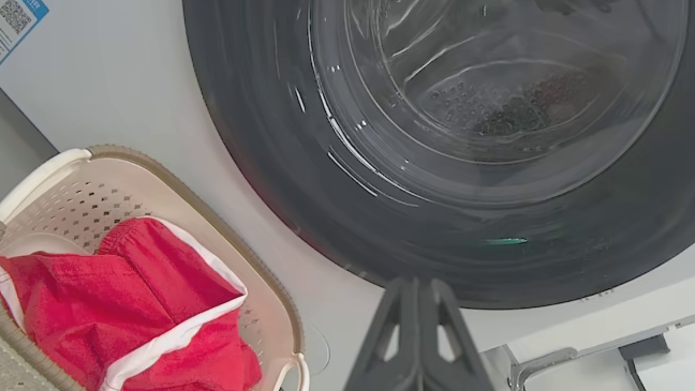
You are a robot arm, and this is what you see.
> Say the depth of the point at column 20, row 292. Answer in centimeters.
The camera is 39cm from the point at column 20, row 292.
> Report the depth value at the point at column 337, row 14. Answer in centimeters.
I'd estimate 39cm.
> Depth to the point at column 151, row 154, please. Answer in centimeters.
Around 50cm.
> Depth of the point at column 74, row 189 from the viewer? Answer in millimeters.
Looks like 430mm.
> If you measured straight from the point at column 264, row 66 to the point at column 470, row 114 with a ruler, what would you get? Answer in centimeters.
It's about 16cm.
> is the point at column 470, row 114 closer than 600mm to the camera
Yes
